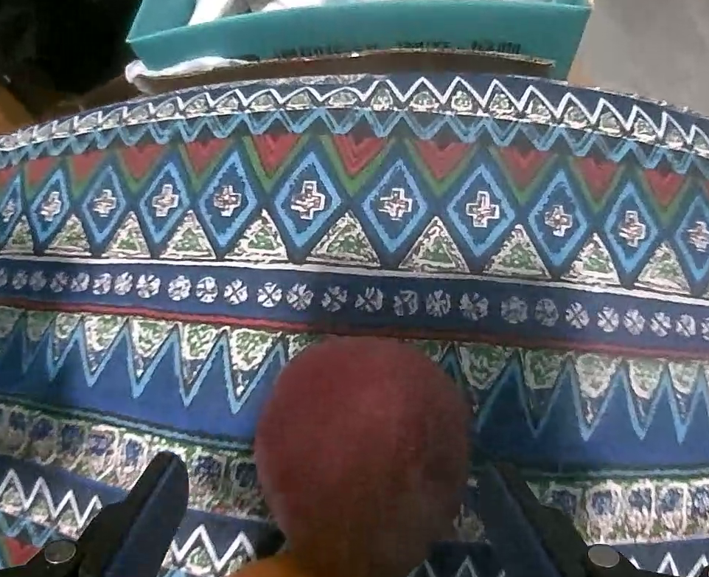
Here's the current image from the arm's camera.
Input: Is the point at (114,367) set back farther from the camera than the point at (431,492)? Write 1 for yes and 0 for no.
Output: 1
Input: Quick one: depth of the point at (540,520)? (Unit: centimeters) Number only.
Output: 8.0
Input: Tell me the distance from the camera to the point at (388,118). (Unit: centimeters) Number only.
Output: 19.0
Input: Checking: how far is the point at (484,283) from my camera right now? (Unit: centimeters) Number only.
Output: 17.9
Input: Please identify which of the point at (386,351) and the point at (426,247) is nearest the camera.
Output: point at (386,351)
